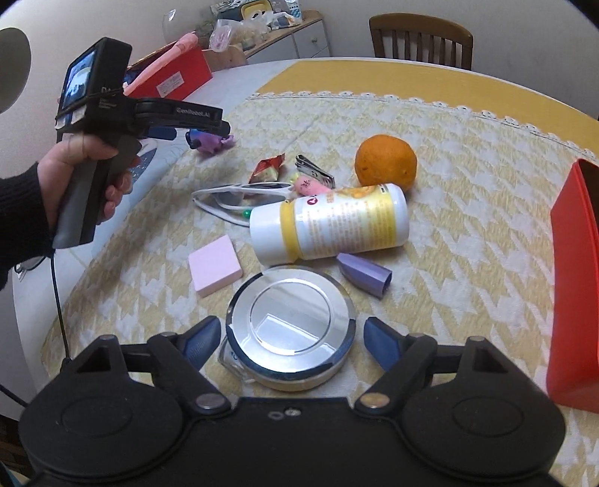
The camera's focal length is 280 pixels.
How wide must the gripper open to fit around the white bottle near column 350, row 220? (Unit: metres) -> 0.042 m or so.
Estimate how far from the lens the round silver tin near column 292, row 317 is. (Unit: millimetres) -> Around 155 mm.
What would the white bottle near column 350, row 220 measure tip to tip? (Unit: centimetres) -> It comes to about 10.6 cm.
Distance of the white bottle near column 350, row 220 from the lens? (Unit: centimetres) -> It's about 17.6 cm away.
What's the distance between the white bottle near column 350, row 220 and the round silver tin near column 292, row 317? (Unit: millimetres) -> roughly 71 mm
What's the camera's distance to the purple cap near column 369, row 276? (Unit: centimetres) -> The purple cap near column 369, row 276 sits about 17.2 cm away.
